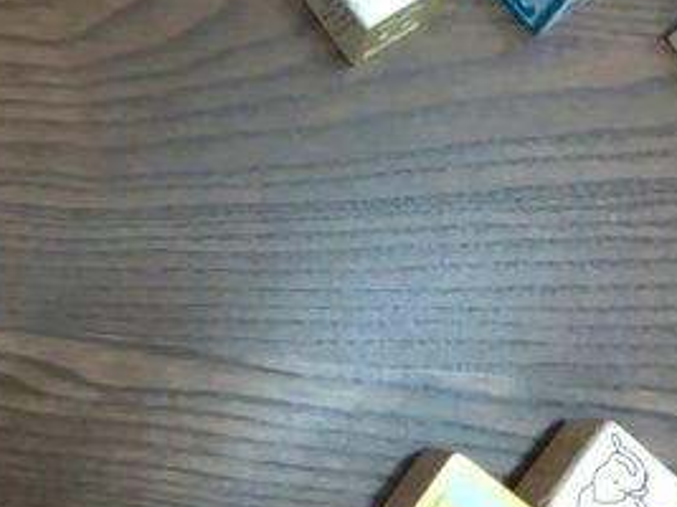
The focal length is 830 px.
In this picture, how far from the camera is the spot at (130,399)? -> 247 millimeters
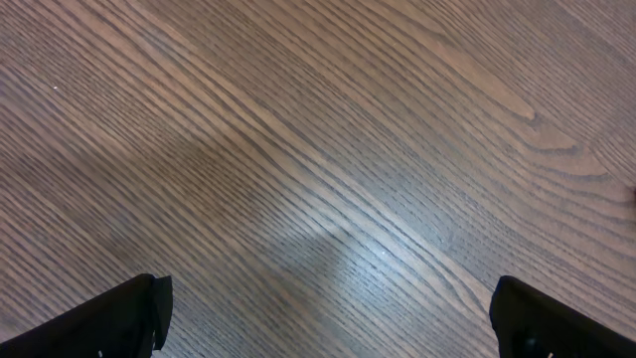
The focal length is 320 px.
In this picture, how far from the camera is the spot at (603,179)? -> 226 millimeters
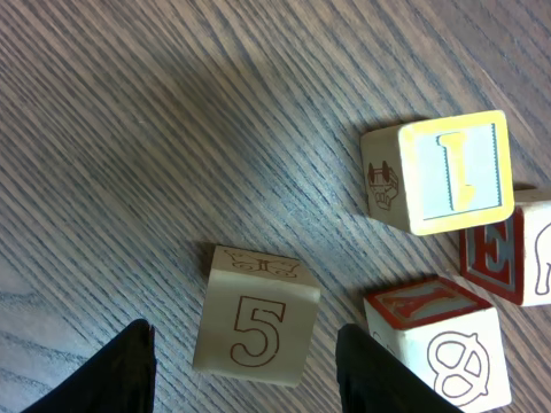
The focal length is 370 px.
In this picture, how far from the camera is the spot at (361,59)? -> 124 millimeters
